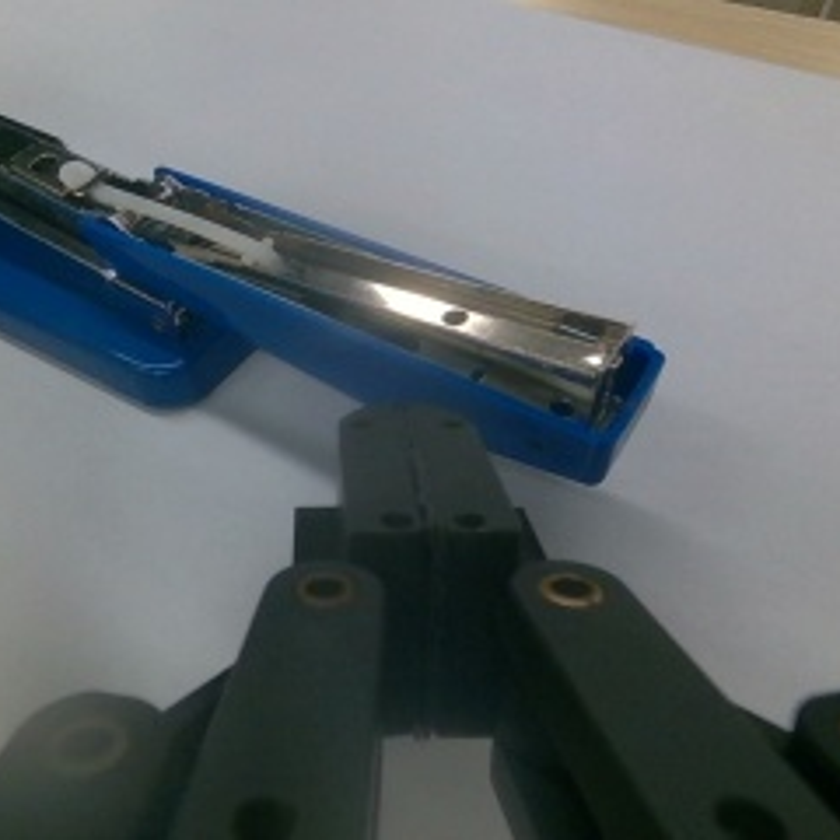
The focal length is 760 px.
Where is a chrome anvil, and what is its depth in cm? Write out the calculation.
Pixel: (145, 274)
Edges: (180, 402), (254, 202)
Apparent span = sqrt((254 - 180)^2 + (402 - 202)^2) = 213 px
True span: about 4.4 cm
Depth = focal length * true span / apparent span = 760 * 4.4 / 213 = 15.7 cm
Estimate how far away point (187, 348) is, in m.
0.160
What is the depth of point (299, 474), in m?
0.152
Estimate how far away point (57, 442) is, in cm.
15.9
